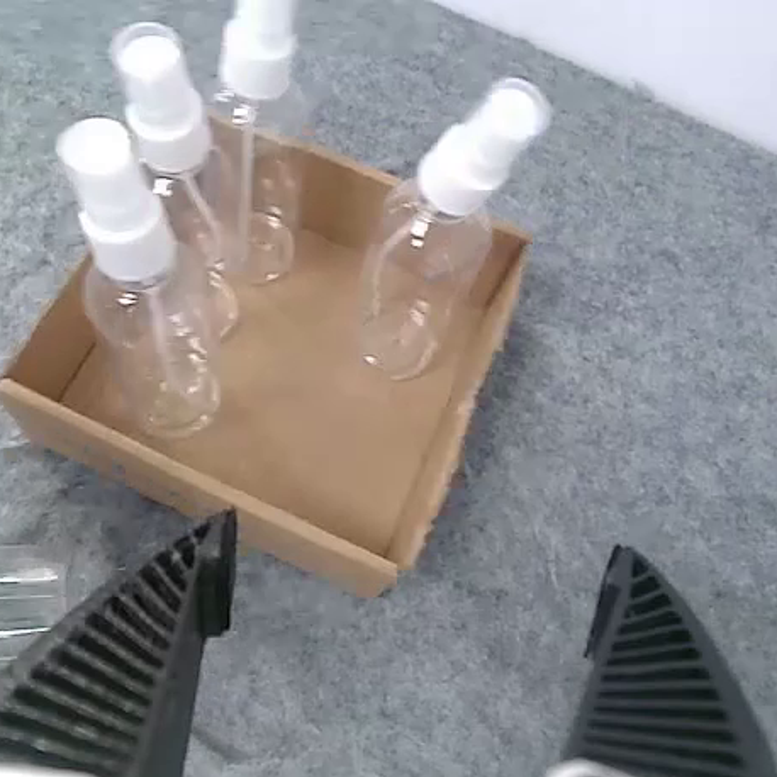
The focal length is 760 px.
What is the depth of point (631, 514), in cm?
32.3
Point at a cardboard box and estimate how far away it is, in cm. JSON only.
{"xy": [333, 457], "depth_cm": 32.0}
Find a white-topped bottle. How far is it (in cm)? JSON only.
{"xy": [190, 173], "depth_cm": 24.4}
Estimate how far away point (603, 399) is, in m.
0.346
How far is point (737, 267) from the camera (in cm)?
38.6
